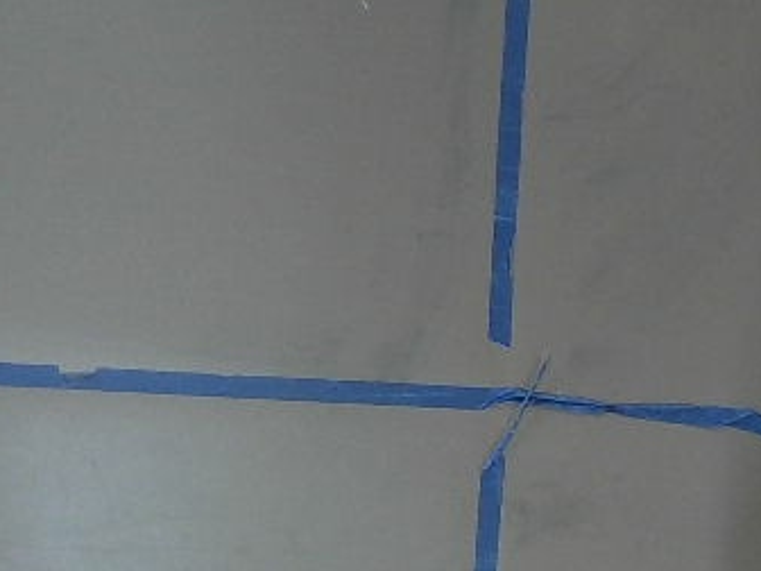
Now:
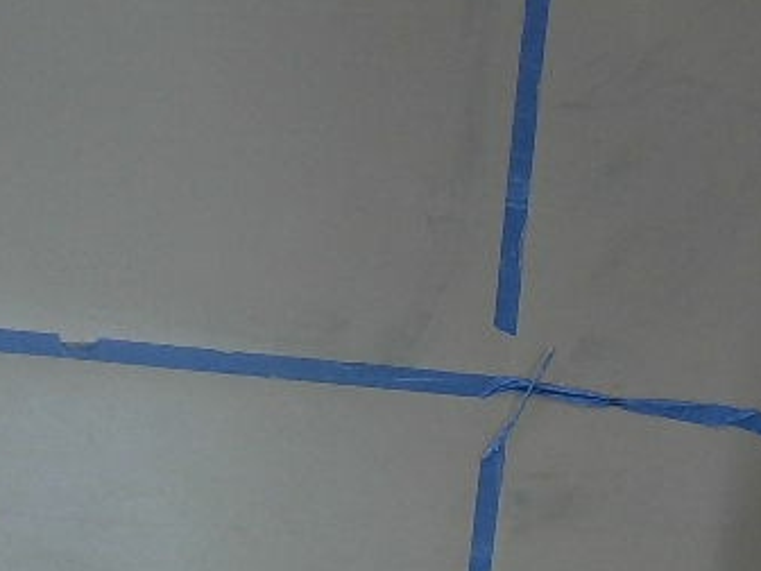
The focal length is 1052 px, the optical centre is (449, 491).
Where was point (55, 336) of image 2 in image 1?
[54, 368]
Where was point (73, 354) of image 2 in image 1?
[72, 385]
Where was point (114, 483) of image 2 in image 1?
[118, 511]
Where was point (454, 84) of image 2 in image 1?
[438, 102]
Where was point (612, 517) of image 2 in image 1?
[614, 523]
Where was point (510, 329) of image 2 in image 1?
[505, 341]
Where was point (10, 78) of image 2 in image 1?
out of view
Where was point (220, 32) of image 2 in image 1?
[205, 61]
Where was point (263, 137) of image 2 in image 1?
[252, 162]
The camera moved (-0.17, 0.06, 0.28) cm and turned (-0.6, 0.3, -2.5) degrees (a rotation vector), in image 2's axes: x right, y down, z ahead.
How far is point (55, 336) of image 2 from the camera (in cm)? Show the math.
In image 1: (54, 368)
Lens distortion: small
With the camera's turn undone = (54, 368) rotated by (0.6, -0.3, 2.5) degrees = (53, 339)
Shift in y = 339 − 336 = 3 px, too small to triangulate
Estimated depth ≈ 45.1 cm
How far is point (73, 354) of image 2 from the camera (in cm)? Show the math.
In image 1: (72, 385)
Lens distortion: small
With the camera's turn undone = (72, 385) rotated by (0.6, -0.3, 2.5) degrees = (71, 357)
Shift in y = 357 − 354 = 3 px, too small to triangulate
Estimated depth ≈ 45.2 cm
